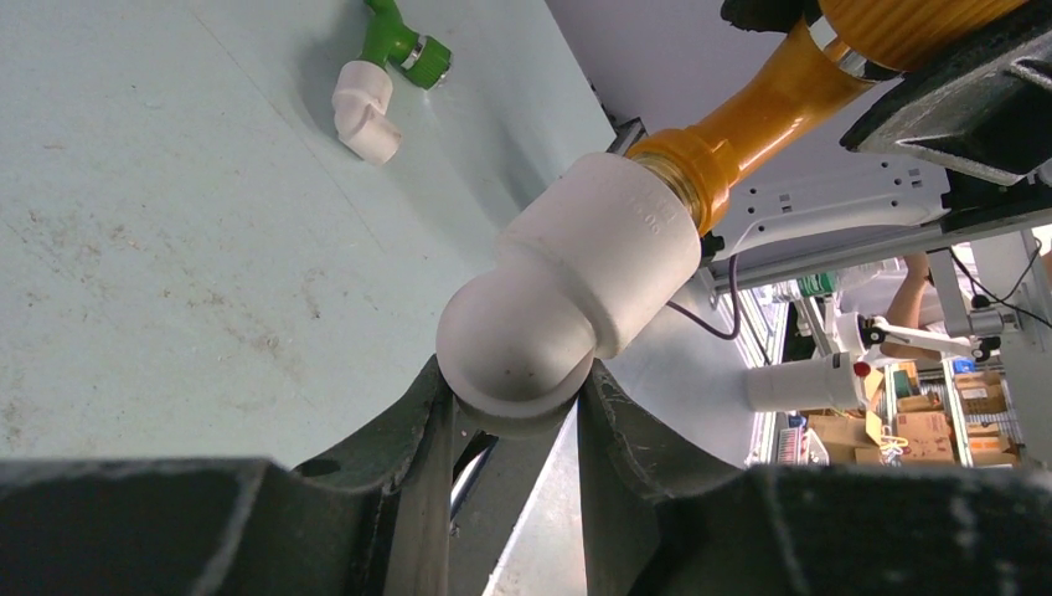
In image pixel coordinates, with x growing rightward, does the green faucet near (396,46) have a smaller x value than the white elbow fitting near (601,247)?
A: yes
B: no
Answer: A
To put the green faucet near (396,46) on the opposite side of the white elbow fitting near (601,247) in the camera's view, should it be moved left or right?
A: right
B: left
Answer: A
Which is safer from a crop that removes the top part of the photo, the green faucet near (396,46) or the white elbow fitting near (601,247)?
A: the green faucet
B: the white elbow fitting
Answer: B
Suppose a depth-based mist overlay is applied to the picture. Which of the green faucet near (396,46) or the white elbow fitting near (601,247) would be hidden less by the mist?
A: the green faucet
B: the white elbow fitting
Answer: B
